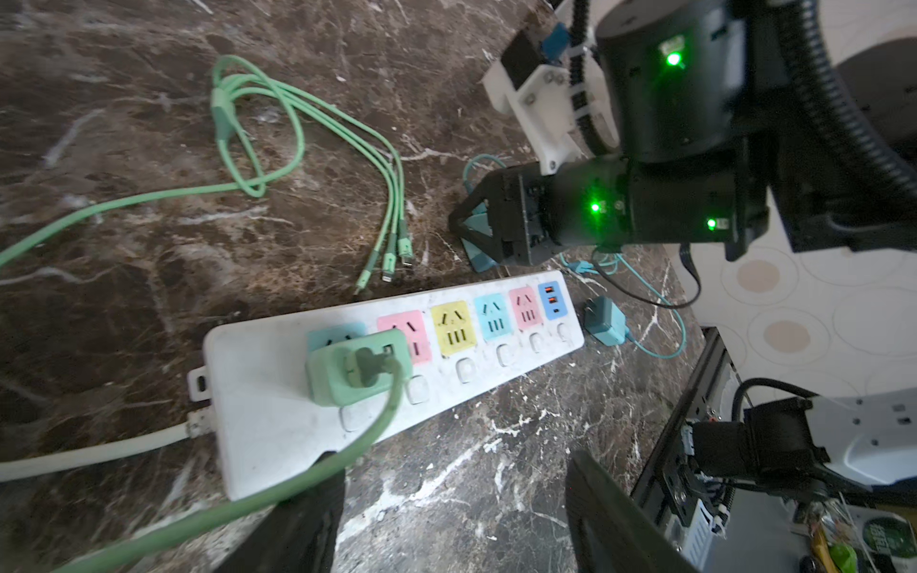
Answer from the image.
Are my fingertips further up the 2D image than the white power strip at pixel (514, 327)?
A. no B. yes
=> A. no
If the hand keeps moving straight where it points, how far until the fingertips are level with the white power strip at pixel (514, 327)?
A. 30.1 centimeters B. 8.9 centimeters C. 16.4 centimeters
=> C. 16.4 centimeters
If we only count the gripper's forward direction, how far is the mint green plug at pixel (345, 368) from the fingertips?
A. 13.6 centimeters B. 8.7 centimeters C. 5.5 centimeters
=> C. 5.5 centimeters
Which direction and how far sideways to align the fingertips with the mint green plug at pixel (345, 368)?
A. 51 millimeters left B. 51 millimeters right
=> A. 51 millimeters left
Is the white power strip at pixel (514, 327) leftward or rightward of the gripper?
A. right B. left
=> A. right
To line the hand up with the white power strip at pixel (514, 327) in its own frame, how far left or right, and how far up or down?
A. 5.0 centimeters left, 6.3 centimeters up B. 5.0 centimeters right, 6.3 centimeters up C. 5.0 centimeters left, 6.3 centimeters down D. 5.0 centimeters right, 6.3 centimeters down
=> D. 5.0 centimeters right, 6.3 centimeters down
